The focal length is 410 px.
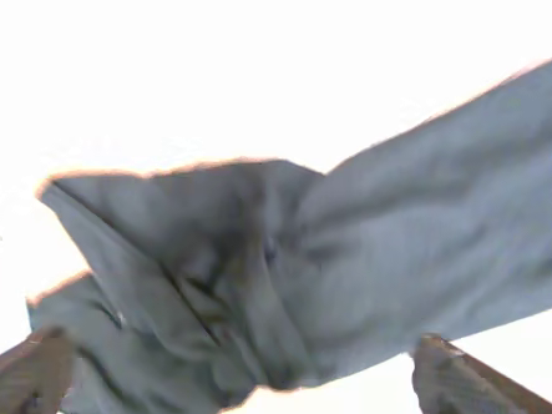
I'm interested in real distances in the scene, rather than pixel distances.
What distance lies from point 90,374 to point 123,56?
27.4cm

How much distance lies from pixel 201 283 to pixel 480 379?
29.2cm

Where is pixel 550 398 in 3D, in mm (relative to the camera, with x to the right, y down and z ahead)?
(229, 160, 357)

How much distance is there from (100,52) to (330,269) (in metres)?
0.264

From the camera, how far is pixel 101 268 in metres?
0.345

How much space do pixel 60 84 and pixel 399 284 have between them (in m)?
0.331

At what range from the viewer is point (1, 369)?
0.216ft

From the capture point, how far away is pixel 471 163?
0.334 metres

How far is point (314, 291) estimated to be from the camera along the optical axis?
13.65 inches

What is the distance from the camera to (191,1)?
12.57 inches

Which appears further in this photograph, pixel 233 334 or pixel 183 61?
pixel 233 334

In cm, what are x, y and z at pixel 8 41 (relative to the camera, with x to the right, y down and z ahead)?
(-22.7, -14.0, 32.3)

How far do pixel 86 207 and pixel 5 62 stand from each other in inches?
5.56

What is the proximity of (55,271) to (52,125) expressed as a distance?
0.129 m

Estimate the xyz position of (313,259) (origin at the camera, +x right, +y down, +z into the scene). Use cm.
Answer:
(3.1, 4.4, 34.4)

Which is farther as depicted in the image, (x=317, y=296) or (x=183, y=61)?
(x=317, y=296)

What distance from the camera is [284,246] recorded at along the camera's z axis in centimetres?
34.2

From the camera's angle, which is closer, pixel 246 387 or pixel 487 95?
pixel 487 95

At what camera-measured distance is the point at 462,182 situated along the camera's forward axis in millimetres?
335

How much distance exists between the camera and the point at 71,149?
1.094 feet

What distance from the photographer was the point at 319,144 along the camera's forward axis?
33.3 centimetres
